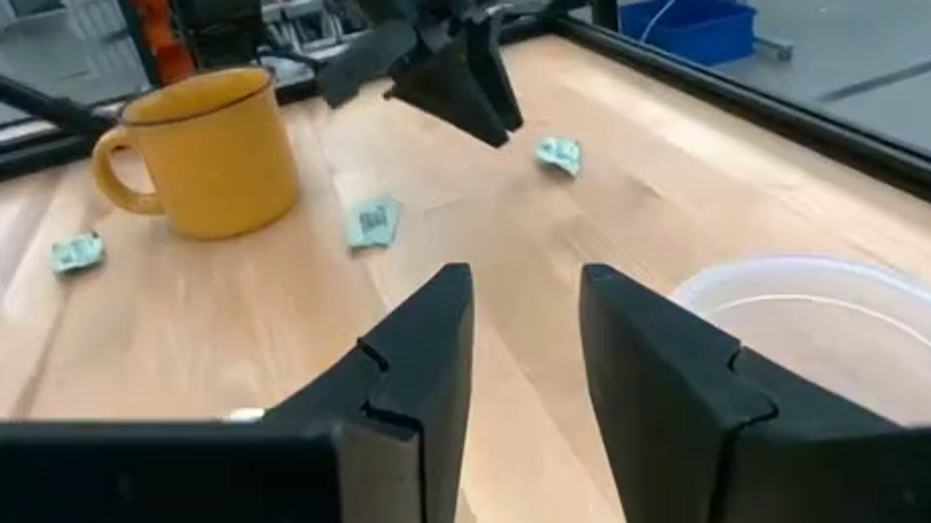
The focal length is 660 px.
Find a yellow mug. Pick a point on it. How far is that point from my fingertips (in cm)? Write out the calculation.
Where the fingertips would meet: at (522, 292), depth ≈ 10.9 cm
Yellow mug: at (202, 130), depth ≈ 41.9 cm
Ahead = object depth − fingertip depth = 41.9 − 10.9 = 31.0 cm
Right of the fingertips ≈ -17.3 cm
Down from the fingertips ≈ -5.1 cm
Straight-line distance = √(ahead² + right² + down²) = √(31.0² + (-17.3)² + (-5.1)²) = 35.9 cm
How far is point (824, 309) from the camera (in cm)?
25.3
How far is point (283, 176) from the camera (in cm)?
46.9
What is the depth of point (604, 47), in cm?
66.6
